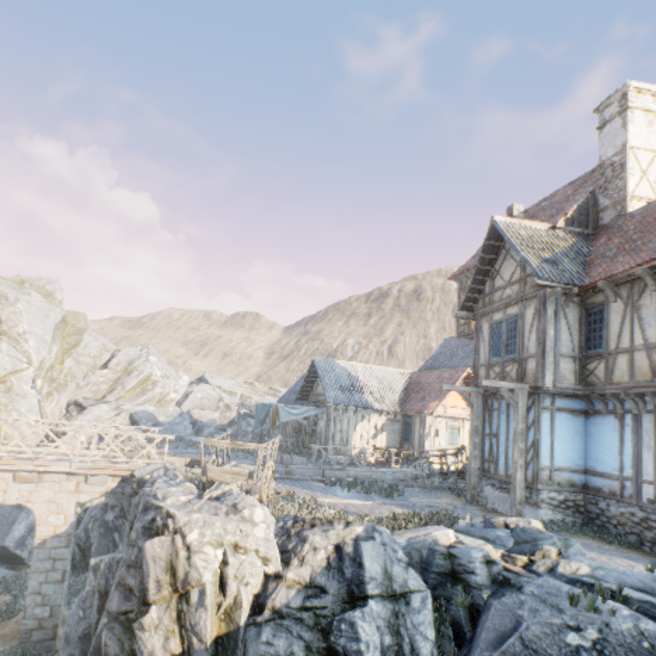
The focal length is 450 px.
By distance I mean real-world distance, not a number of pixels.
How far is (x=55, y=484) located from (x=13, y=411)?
18.6 metres

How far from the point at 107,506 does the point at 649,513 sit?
18.9 m

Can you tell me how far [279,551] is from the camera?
8658mm

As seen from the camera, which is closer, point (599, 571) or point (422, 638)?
point (422, 638)

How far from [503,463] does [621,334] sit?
5373mm

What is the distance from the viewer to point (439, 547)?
889cm

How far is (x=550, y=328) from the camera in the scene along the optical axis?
13958 millimetres

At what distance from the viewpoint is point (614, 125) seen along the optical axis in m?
17.1

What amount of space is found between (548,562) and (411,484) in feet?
32.5

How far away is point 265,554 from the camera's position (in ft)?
27.1

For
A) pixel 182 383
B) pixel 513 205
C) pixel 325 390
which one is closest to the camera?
pixel 513 205

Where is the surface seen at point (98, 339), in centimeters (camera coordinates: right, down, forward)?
(-2077, 119, 3894)

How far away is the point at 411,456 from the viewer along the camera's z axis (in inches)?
1043

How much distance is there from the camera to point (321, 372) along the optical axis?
1125 inches

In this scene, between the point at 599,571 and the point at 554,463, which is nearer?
the point at 599,571

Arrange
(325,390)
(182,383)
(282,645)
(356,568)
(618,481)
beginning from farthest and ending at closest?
(182,383) → (325,390) → (618,481) → (356,568) → (282,645)

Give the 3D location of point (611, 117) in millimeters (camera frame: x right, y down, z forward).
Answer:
(9859, -7291, 17225)

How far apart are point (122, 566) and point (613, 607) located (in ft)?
30.8

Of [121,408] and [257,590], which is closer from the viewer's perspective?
[257,590]

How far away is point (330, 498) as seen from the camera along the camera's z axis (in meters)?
13.7

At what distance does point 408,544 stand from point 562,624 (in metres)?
3.20

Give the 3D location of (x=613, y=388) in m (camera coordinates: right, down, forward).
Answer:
(7.61, 1.71, 12.66)

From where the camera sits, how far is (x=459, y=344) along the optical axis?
35.8 m
